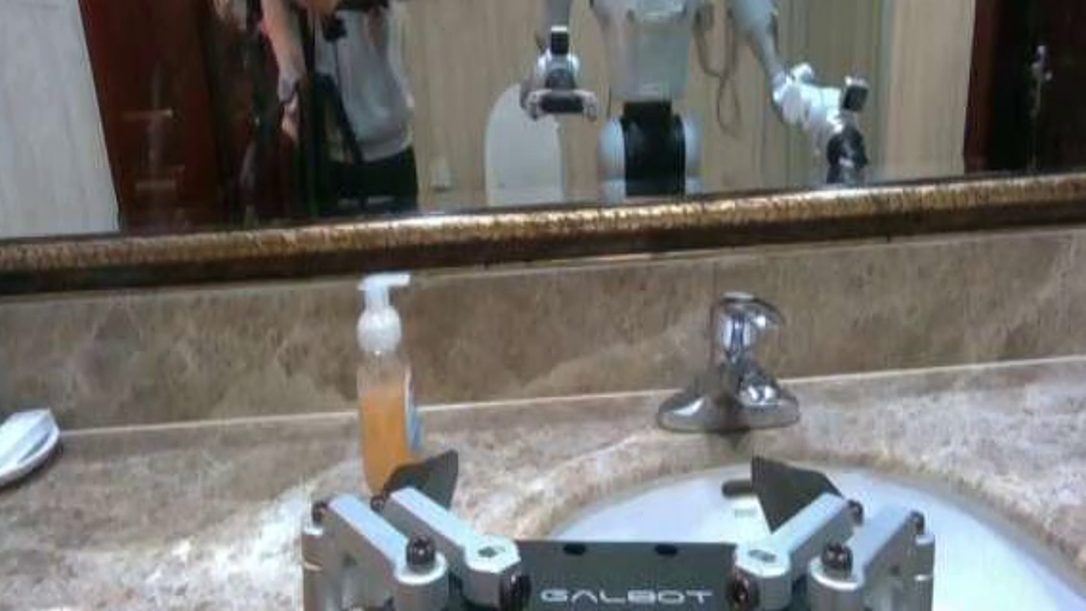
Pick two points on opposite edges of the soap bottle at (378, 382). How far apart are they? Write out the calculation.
True span: about 4.8 cm
Opposite edges: (357, 383), (410, 381)
Apparent span = sqrt((410 - 357)^2 + (383 - 381)^2) = 53 px
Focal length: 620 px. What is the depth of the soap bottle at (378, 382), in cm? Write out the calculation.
Distance from the camera = focal length * true span / apparent span = 620 * 4.8 / 53 = 56.2 cm
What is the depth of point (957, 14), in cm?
192.2
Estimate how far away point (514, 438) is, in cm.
67.5
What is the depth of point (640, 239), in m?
0.708
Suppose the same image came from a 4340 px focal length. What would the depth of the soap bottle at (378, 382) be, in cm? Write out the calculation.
Distance from the camera = focal length * true span / apparent span = 4340 * 4.8 / 53 = 393.1 cm
